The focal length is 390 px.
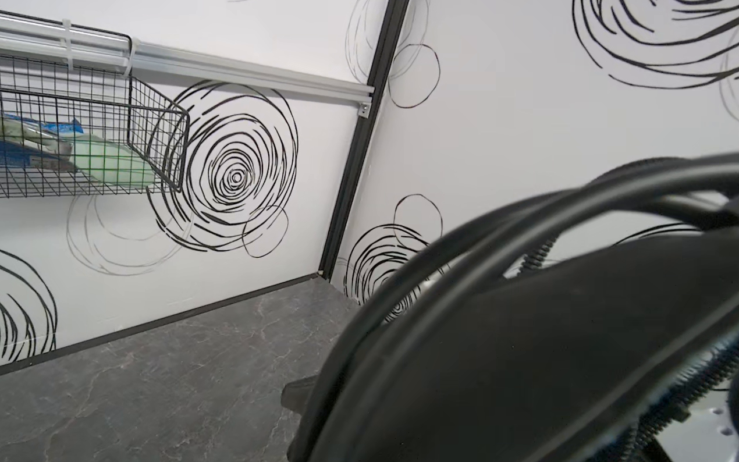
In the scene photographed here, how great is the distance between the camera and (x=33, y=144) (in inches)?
11.75

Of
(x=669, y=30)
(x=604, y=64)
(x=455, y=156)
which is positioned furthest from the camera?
(x=455, y=156)

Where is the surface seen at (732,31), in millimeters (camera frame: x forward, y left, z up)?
(586, -441, 229)

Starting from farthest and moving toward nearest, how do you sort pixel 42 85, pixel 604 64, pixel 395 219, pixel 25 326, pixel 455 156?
pixel 395 219 → pixel 455 156 → pixel 604 64 → pixel 25 326 → pixel 42 85

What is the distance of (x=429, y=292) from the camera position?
0.250 feet

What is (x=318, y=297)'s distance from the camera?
0.88 metres

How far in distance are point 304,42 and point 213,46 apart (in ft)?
0.60

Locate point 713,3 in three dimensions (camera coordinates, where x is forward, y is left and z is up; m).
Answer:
(0.593, -0.424, 0.266)

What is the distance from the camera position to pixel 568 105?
2.278 ft

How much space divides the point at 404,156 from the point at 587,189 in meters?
0.81

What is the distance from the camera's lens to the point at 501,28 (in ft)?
2.43

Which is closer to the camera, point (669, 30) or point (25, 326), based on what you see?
point (25, 326)

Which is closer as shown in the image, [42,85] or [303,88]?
[42,85]

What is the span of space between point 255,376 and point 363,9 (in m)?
0.67

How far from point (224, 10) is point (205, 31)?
43mm

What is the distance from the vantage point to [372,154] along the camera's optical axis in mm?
924

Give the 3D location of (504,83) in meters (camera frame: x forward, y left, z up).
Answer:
(0.746, -0.226, 0.236)

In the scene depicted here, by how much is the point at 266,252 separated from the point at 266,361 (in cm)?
26.1

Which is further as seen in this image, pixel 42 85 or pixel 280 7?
pixel 280 7

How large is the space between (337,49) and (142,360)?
0.63 m

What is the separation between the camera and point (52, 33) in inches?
15.24

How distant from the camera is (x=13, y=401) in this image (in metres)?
0.43

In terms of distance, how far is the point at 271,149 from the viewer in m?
0.75
